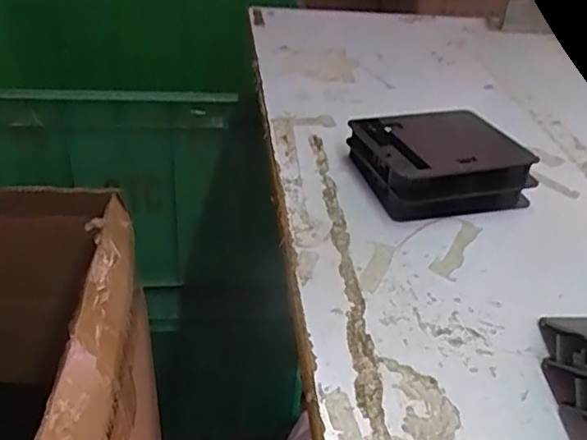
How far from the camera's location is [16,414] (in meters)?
1.013

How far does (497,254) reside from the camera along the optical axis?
46.0cm

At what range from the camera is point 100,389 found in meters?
0.574

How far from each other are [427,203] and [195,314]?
568 mm

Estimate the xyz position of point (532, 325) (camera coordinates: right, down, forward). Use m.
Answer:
(0.161, 0.071, 0.407)

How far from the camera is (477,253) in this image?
46.1 cm

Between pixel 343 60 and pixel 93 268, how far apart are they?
0.367 metres

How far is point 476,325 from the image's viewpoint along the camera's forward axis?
40.3 cm

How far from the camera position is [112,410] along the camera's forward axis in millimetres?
589

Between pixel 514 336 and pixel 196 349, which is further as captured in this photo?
pixel 196 349

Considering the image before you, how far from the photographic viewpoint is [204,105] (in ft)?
2.588

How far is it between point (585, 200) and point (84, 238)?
60.5 cm

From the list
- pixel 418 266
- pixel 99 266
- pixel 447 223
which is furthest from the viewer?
pixel 99 266

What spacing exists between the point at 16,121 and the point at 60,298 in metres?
0.283

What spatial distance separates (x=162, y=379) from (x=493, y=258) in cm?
73.0

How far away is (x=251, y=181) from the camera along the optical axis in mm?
876

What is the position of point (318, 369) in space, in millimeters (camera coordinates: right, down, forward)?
(15, 90, 361)

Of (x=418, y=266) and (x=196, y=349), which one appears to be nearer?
(x=418, y=266)

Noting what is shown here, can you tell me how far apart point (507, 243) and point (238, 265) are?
1.777 ft

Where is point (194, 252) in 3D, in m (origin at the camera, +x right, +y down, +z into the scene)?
(-0.153, 0.050, 0.936)

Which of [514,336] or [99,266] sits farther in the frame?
[99,266]

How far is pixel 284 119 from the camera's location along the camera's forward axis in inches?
23.38

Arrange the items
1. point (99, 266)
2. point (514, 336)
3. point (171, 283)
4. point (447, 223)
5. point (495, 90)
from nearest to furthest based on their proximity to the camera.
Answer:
point (514, 336) < point (447, 223) < point (99, 266) < point (495, 90) < point (171, 283)
